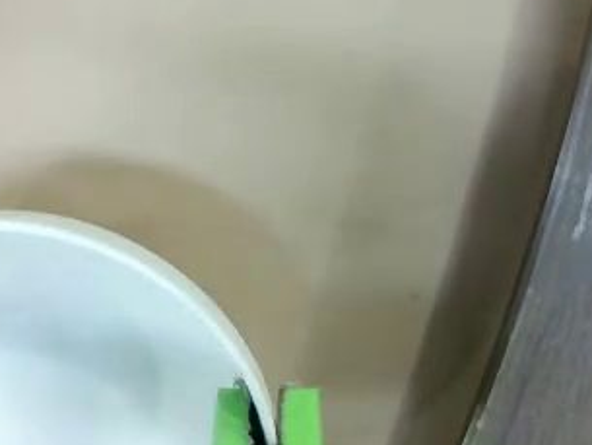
Could you estimate how far the surface at (270, 12) is from the camera? (in centimetres)

16.0

distance from camera to the surface at (303, 59)? (in centimetres)

16.3

please estimate depth for the surface at (10, 49)
(in centimetres)

15.9

